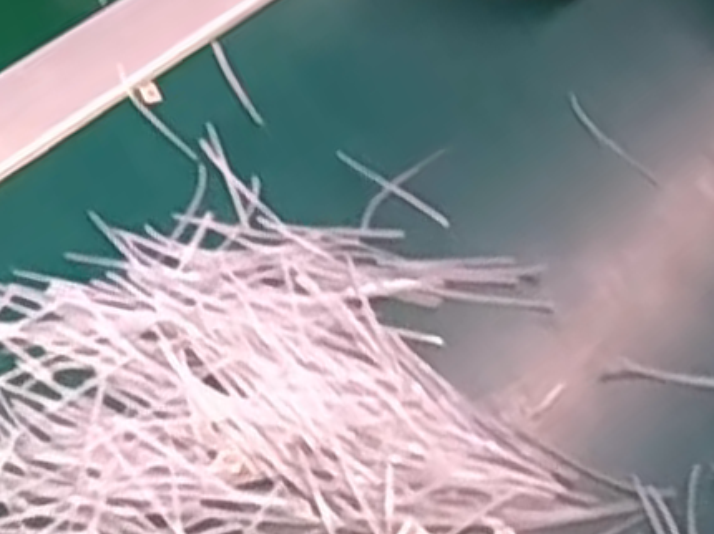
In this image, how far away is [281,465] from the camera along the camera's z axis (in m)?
0.36

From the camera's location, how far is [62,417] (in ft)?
1.19

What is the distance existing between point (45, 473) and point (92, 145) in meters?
0.13

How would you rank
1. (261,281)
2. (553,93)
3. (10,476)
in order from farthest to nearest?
(553,93)
(261,281)
(10,476)

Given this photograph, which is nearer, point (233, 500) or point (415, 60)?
point (233, 500)

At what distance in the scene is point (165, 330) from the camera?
38.3cm

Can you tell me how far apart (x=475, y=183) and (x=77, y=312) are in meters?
0.15

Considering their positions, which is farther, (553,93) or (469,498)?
(553,93)

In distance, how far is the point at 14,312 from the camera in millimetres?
382

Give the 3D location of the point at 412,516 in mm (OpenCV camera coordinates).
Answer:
(16, 71, 361)

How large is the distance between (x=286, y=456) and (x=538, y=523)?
76 millimetres

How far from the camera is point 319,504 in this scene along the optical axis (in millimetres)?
358

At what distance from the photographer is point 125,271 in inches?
15.59

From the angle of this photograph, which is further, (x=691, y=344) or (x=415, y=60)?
(x=415, y=60)

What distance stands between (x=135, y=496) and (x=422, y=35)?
22.8cm

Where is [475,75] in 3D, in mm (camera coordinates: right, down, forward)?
(47, -77, 480)

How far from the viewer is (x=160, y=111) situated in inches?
17.44

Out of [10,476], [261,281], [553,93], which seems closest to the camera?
[10,476]

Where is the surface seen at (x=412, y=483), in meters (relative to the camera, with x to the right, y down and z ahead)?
(0.016, 0.063, 0.367)

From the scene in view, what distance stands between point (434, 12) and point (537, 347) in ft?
0.54

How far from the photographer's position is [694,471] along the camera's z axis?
382 mm

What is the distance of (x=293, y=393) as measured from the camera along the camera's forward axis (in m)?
0.38

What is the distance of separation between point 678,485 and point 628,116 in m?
0.15
